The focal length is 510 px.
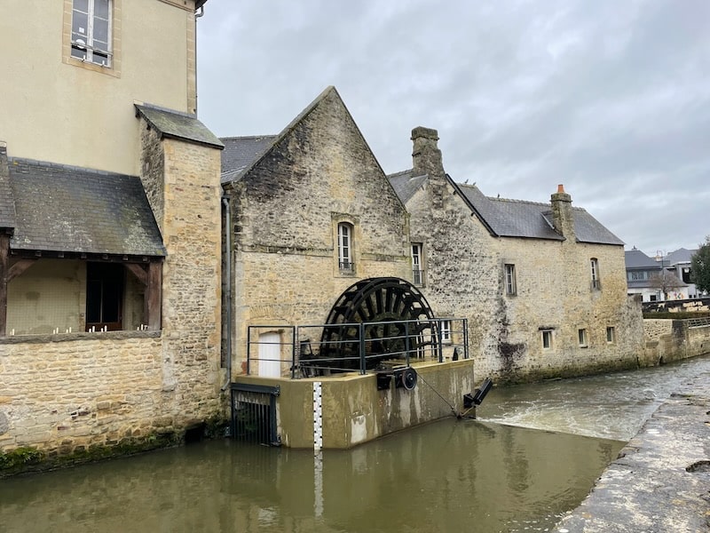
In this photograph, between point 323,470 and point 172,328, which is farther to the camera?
point 172,328

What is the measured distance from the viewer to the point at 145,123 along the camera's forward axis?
32.0 ft

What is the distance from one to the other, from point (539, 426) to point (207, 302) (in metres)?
7.20

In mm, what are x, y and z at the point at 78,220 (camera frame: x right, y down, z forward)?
(-4528, -749, 8406)

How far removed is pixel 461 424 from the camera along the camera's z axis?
10523 millimetres

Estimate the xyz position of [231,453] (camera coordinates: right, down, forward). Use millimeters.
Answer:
(-2054, 3100, 8516)

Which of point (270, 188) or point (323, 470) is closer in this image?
point (323, 470)

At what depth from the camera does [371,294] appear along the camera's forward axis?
1116 centimetres

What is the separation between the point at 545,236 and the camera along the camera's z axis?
18359mm

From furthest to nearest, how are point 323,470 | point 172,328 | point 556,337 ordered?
point 556,337, point 172,328, point 323,470

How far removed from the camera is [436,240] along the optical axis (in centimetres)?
1546

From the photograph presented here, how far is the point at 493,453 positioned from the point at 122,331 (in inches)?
252

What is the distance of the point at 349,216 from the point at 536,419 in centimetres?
634

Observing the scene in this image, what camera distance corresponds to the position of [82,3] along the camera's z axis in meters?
9.61

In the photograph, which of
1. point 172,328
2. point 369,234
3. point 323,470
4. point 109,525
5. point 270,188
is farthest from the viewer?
point 369,234

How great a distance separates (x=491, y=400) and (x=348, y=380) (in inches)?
284

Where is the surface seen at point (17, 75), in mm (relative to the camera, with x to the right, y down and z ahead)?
(-5747, -3255, 8734)

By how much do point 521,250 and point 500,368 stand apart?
4.11 meters

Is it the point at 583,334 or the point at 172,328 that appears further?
the point at 583,334

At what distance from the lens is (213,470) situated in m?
7.66

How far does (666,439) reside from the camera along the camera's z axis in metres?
6.05

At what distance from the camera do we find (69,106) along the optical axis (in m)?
9.25

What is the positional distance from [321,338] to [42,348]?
18.2ft
